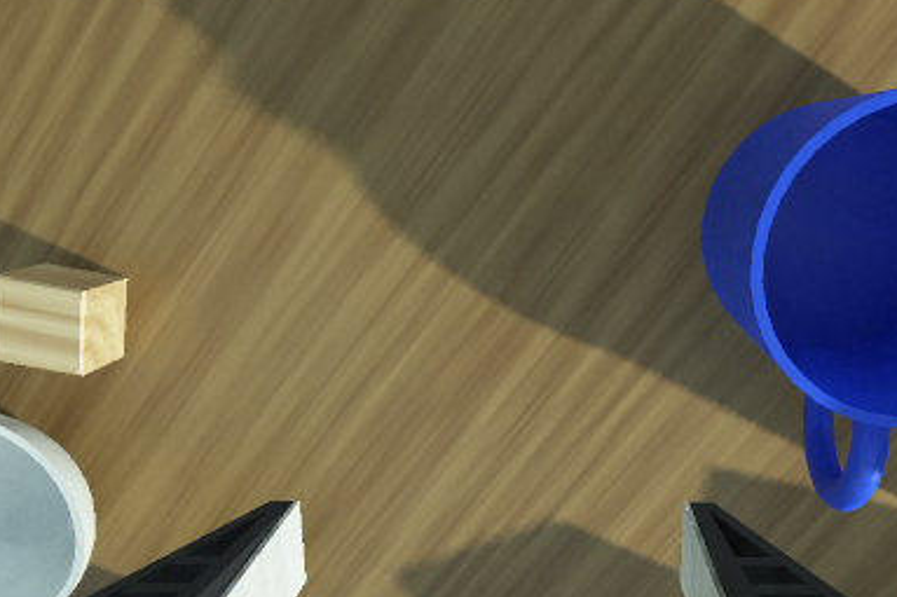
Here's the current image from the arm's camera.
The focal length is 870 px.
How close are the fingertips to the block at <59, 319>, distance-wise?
Roughly 20.8 cm.
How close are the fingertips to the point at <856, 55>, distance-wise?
Roughly 21.9 cm.
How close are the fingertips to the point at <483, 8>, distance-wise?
Roughly 20.1 cm.
